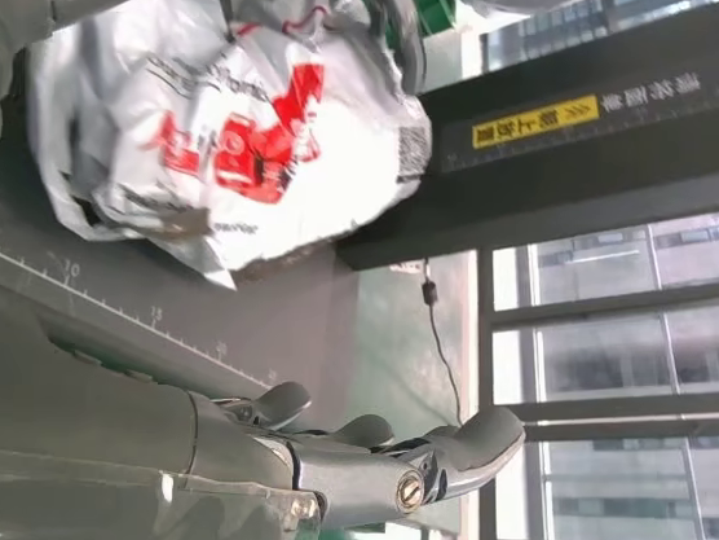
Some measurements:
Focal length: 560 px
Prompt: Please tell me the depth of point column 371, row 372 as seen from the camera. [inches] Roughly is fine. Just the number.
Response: 21

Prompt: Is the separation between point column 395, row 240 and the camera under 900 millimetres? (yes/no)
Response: Yes

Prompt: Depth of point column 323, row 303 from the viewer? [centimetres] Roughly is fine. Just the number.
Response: 41

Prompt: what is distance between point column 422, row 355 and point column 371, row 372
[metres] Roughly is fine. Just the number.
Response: 0.14

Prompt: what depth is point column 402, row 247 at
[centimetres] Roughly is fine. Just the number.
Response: 42

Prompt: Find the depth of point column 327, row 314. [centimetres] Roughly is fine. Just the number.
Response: 41

